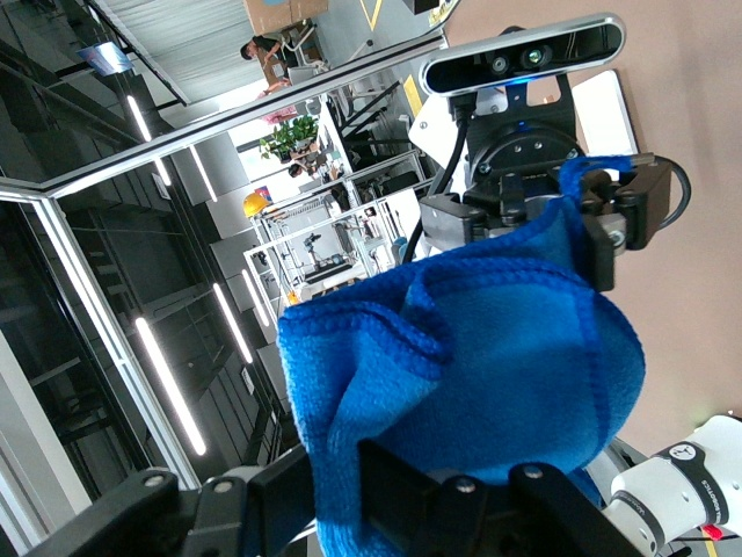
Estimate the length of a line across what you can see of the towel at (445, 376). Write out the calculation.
Real size ≈ 10.0 cm
Endpoints: (303, 444), (608, 300)
Size in the image = sqrt((608 - 303)^2 + (444 - 300)^2) = 337 px
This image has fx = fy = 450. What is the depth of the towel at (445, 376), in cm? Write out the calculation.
Depth = focal length * real size / size in the image = 450 * 10.0 / 337 = 13.4 cm
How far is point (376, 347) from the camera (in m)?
0.12
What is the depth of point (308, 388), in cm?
12.1
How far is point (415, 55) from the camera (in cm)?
117.9
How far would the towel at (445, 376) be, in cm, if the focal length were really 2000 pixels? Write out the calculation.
Depth = focal length * real size / size in the image = 2000 * 10.0 / 337 = 59.3 cm
